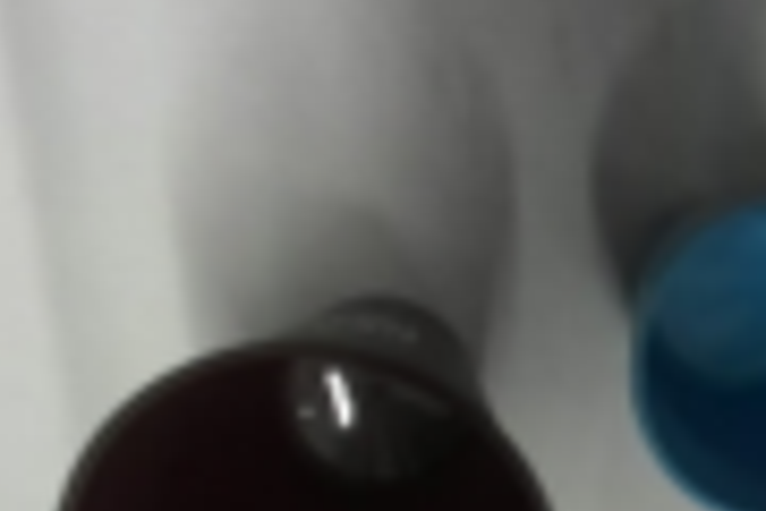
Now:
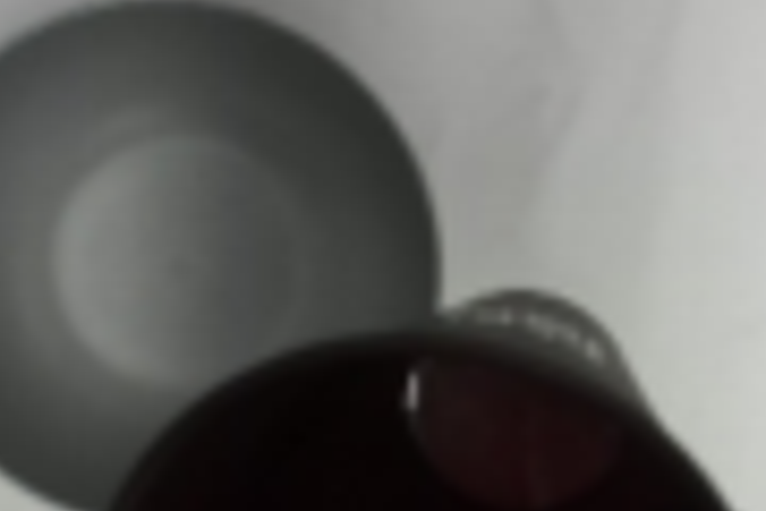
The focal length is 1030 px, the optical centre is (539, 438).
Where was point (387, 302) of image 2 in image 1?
out of view
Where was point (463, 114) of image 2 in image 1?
out of view
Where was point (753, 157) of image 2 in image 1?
out of view
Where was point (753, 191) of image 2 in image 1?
out of view
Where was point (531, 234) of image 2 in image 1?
out of view
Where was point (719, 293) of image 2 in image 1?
out of view
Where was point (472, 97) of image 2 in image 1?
out of view
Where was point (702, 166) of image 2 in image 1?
out of view
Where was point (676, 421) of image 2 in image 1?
out of view
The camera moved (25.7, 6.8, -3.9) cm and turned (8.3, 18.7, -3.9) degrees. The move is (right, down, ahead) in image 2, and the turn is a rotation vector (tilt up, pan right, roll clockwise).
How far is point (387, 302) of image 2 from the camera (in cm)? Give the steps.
In image 1: out of view, so can't triangulate
Depth: about 38.6 cm
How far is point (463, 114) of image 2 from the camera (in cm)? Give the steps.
In image 1: out of view, so can't triangulate
Depth: about 41.6 cm
